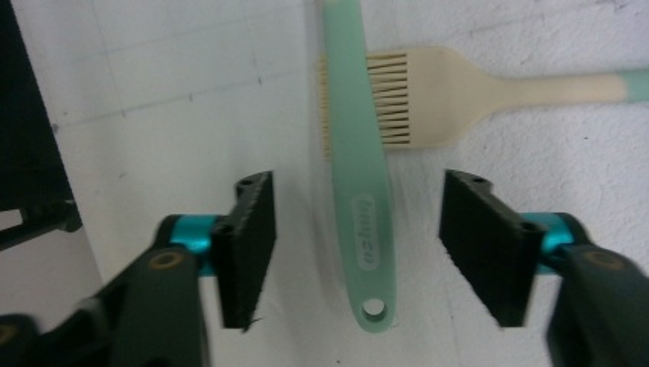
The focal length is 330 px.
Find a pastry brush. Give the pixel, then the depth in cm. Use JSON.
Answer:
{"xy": [398, 95], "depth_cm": 10.4}

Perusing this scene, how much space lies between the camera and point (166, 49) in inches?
4.30

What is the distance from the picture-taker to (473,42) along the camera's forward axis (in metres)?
0.108

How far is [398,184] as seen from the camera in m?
0.113

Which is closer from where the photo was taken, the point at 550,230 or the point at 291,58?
the point at 550,230

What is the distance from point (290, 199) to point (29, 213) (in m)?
0.489

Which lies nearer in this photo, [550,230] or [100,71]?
[550,230]

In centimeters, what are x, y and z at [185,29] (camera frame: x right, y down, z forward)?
(-4.5, -5.0, 10.8)

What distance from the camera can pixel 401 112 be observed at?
0.344ft

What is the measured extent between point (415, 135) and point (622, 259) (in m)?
0.058

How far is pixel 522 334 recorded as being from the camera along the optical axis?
0.118 m

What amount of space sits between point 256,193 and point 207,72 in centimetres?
5.3

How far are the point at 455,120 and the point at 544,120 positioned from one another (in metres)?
0.032

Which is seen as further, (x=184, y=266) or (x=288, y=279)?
(x=288, y=279)

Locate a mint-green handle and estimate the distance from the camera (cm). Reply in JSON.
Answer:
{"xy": [360, 190], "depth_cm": 10.6}

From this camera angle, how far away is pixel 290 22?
0.354 feet

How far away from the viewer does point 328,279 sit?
4.61 inches

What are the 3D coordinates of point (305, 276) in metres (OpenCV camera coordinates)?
(-0.007, 0.033, 0.117)

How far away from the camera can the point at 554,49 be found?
0.108 m
